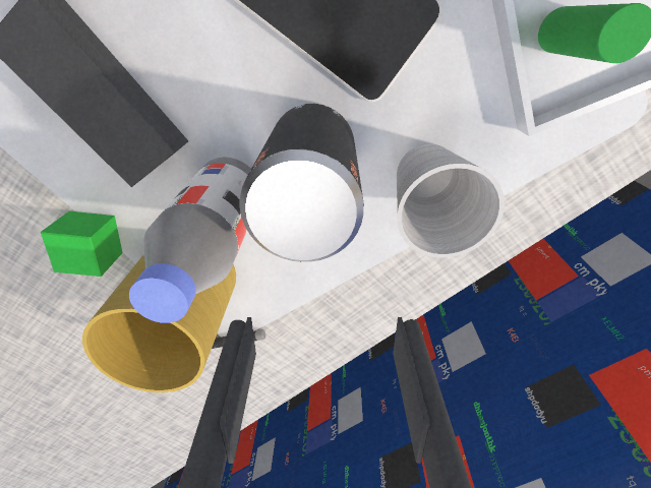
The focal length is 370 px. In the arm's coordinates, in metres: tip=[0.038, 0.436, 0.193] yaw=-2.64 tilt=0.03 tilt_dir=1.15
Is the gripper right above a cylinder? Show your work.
Cylinder: at (597, 32)
Spot straight below the gripper: (329, 192)
Offset right in the image ≈ 0.138 m
Offset up in the image ≈ 0.069 m
Image right, in the arm's axes = (cos(yaw), sin(yaw)) = (cos(-2.64), sin(-2.64)) = (-0.877, -0.481)
Image up, in the arm's axes = (-sin(yaw), cos(yaw)) = (0.481, -0.877)
Move = offset right × image right + offset up × image up = 0.138 × (-0.877, -0.481) + 0.069 × (0.481, -0.877) = (-0.088, -0.127) m
Target = tip + move = (0.038, 0.436) + (-0.088, -0.127) = (-0.050, 0.309) m
Length of the move = √((-0.088)² + (-0.127)²) = 0.155 m
Lined up (within 0.02 m)? 0.155 ≥ 0.02, so no
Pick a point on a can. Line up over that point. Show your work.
Can: at (304, 187)
Spot straight below the gripper: (329, 192)
Offset right in the image ≈ -0.012 m
Offset up in the image ≈ 0.002 m
Image right, in the arm's axes = (cos(yaw), sin(yaw)) = (cos(-2.64), sin(-2.64)) = (-0.877, -0.481)
Image up, in the arm's axes = (-sin(yaw), cos(yaw)) = (0.481, -0.877)
Move = offset right × image right + offset up × image up = -0.012 × (-0.877, -0.481) + 0.002 × (0.481, -0.877) = (0.011, 0.004) m
Target = tip + move = (0.038, 0.436) + (0.011, 0.004) = (0.049, 0.440) m
Length of the move = √(0.011² + 0.004²) = 0.012 m
Lined up to begin with (within 0.02 m)? 0.012 < 0.02, so yes
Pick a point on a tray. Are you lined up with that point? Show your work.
Tray: at (557, 74)
Spot straight below the gripper: (329, 192)
Offset right in the image ≈ 0.160 m
Offset up in the image ≈ 0.041 m
Image right, in the arm's axes = (cos(yaw), sin(yaw)) = (cos(-2.64), sin(-2.64)) = (-0.877, -0.481)
Image up, in the arm's axes = (-sin(yaw), cos(yaw)) = (0.481, -0.877)
Move = offset right × image right + offset up × image up = 0.160 × (-0.877, -0.481) + 0.041 × (0.481, -0.877) = (-0.121, -0.113) m
Target = tip + move = (0.038, 0.436) + (-0.121, -0.113) = (-0.083, 0.323) m
Length of the move = √((-0.121)² + (-0.113)²) = 0.166 m
Lined up (within 0.02 m)? 0.166 ≥ 0.02, so no
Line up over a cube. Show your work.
Cube: at (82, 243)
Spot straight below the gripper: (329, 192)
Offset right in the image ≈ -0.203 m
Offset up in the image ≈ -0.083 m
Image right, in the arm's axes = (cos(yaw), sin(yaw)) = (cos(-2.64), sin(-2.64)) = (-0.877, -0.481)
Image up, in the arm's axes = (-sin(yaw), cos(yaw)) = (0.481, -0.877)
Move = offset right × image right + offset up × image up = -0.203 × (-0.877, -0.481) + (-0.083) × (0.481, -0.877) = (0.138, 0.170) m
Target = tip + move = (0.038, 0.436) + (0.138, 0.170) = (0.176, 0.606) m
Length of the move = √(0.138² + 0.170²) = 0.219 m
Lined up to begin with (within 0.02 m)? 0.219 ≥ 0.02, so no
